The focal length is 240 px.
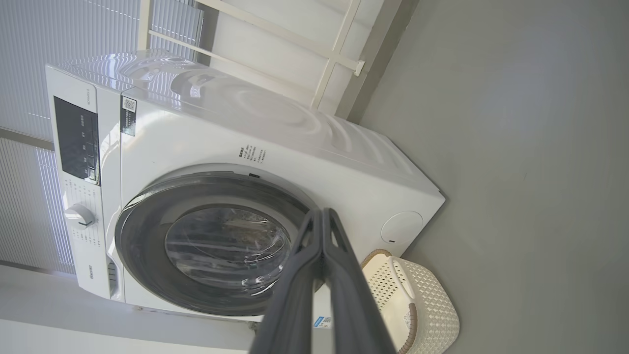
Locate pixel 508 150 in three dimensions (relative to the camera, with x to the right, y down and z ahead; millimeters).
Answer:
(388, -53, 472)

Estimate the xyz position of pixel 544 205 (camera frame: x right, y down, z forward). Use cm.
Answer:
(38.4, 4.8, 38.9)

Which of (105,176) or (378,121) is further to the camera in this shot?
(378,121)

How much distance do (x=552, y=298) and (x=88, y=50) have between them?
169.5cm

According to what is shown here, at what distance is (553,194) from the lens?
0.380m

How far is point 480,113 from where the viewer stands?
559 millimetres

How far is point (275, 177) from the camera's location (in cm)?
47.2

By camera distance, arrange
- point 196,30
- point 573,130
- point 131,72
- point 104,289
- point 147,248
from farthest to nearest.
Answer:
1. point 196,30
2. point 104,289
3. point 147,248
4. point 131,72
5. point 573,130

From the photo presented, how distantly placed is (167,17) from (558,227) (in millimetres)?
1413

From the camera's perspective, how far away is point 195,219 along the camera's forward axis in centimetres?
53.4

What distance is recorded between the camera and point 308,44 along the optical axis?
3.619 feet

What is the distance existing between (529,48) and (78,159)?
90.0cm

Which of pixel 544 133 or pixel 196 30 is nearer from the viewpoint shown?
pixel 544 133

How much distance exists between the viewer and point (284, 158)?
1.496 ft

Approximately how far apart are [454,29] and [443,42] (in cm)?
4.9

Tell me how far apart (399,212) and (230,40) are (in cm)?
103.7

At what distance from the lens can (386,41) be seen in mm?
1052

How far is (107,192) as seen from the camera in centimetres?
45.3

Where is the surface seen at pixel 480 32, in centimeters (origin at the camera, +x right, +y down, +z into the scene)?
(43.9, -38.1, 62.0)

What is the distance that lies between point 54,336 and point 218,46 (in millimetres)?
1871

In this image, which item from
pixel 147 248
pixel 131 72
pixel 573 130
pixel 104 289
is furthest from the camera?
pixel 104 289

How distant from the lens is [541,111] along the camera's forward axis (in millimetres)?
431

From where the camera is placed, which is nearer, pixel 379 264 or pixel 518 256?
pixel 518 256
